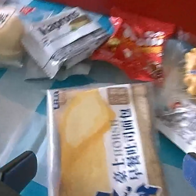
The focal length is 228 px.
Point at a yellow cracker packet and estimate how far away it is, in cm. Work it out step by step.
Pixel: (102, 145)
Opposite edges: (47, 153), (156, 149)
Span in pixels = √((156 − 47)² + (153 − 149)²) = 109 px
Actual span ≈ 8.3 cm
Distance from the camera = focal length × actual span ÷ span in pixels = 228 × 8.3 ÷ 109 = 17.4 cm
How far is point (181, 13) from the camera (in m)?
0.246
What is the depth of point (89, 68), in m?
0.216
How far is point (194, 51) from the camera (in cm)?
23.9
